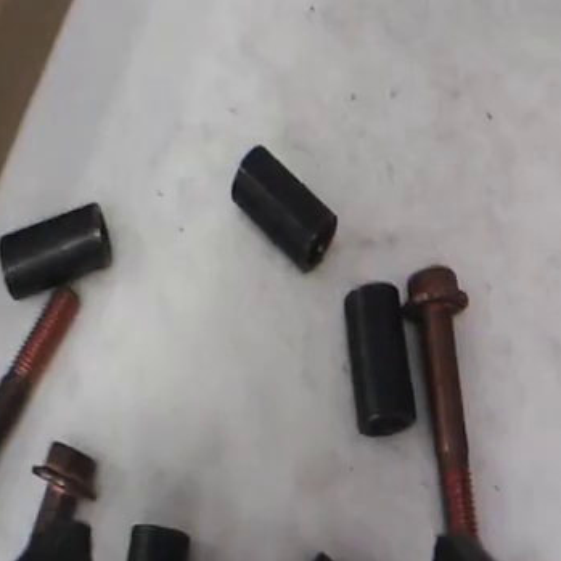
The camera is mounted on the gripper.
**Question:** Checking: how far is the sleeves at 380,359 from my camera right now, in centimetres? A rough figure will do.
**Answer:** 20

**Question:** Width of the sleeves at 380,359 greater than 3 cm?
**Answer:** no

